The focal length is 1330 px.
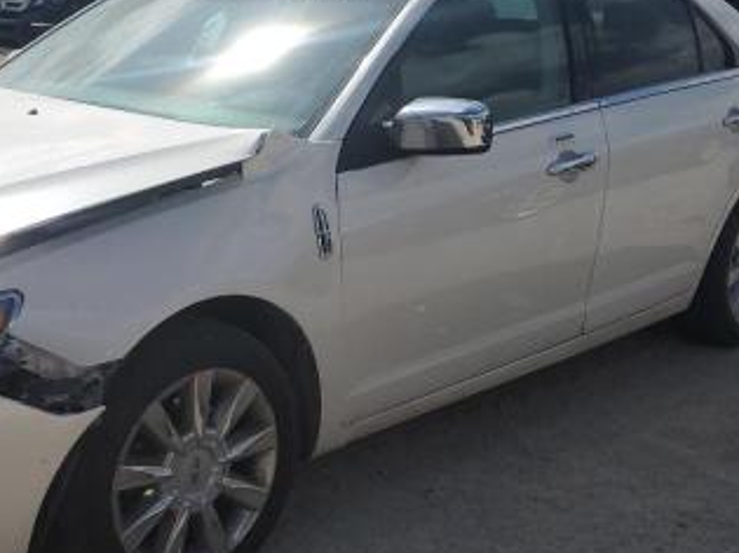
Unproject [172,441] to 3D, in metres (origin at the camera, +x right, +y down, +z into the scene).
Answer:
(-0.49, 0.41, 3.27)

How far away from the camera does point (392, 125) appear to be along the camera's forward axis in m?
3.72

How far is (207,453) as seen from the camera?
3369 mm

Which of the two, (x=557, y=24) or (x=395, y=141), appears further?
(x=557, y=24)

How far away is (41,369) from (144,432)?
0.41 meters

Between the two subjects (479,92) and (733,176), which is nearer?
(479,92)

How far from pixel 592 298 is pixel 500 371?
519 millimetres

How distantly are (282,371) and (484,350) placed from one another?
964 millimetres

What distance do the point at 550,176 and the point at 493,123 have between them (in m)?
0.28

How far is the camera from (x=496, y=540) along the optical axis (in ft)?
12.9

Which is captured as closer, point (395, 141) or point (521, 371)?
point (395, 141)

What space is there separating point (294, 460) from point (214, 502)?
0.28 meters

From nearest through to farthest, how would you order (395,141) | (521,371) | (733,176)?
(395,141), (521,371), (733,176)

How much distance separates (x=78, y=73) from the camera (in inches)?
173

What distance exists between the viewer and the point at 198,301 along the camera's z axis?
127 inches

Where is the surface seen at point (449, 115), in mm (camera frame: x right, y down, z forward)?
(213, -435, 3644)

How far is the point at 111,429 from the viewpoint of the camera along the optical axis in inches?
120

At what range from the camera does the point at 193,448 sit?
10.9 ft

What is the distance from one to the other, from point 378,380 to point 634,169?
1.43 meters

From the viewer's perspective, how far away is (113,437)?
121 inches

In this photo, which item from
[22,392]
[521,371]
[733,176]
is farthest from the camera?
[733,176]

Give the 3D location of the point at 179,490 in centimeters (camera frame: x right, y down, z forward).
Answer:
(-48, 54, 333)

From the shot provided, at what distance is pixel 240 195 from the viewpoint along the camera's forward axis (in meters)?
3.41
